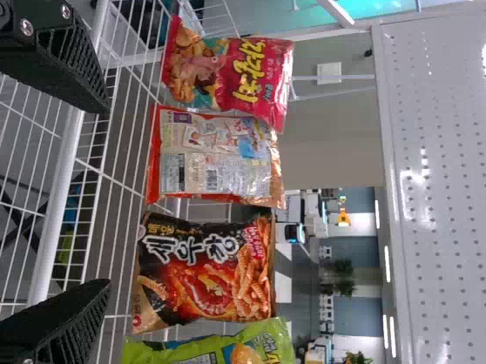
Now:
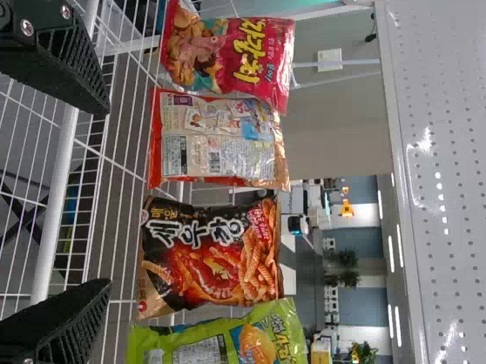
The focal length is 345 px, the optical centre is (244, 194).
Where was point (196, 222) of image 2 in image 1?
[192, 238]
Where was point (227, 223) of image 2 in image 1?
[222, 240]
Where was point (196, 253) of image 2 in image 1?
[191, 270]
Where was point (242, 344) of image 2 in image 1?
[233, 362]
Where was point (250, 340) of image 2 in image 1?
[241, 359]
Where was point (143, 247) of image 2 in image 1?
[139, 262]
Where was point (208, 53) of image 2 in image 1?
[208, 72]
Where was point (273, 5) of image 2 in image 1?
[274, 18]
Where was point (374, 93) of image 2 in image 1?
[372, 107]
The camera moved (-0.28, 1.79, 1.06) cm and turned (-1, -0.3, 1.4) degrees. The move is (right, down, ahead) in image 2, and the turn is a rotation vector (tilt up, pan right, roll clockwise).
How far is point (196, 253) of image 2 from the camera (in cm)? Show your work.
In image 1: (191, 270)
Lens distortion: small
With the camera's turn undone = (191, 270) rotated by (1, 0.3, -1.4) degrees = (195, 265)
Shift in y = 265 - 253 = 12 px
Pixels from centre = 265 - 194 = 71 px
Depth = (focal length · move down - pixels from centre · move ahead) / shift = (345 · 1.79 - 71 · 1.06) / 12 = (617.55 - 75.26) / 12 = 542.29 / 12 = 45.2 cm
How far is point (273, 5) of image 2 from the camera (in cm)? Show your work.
In image 1: (274, 18)
Lens distortion: small
With the camera's turn undone = (274, 18) rotated by (1, 0.3, -1.4) degrees = (272, 10)
Shift in y = 10 - 5 = 5 px, too small to triangulate
Estimated depth ≈ 182.1 cm
